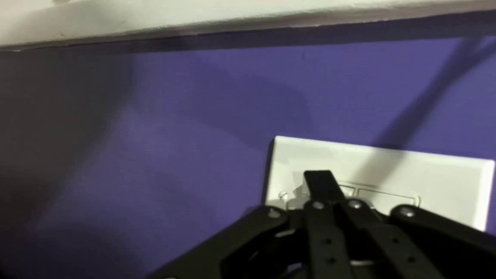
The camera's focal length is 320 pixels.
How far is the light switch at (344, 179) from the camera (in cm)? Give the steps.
Physical size ≈ 12.6 cm
Edges: (266, 170), (490, 196)
Size in the image = √((490 - 266)² + (196 - 170)²) = 226 px
Depth = focal length × physical size / size in the image = 320 × 12.6 / 226 = 17.8 cm
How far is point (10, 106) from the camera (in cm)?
43.1
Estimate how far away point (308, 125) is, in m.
0.208
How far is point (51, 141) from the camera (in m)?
0.371
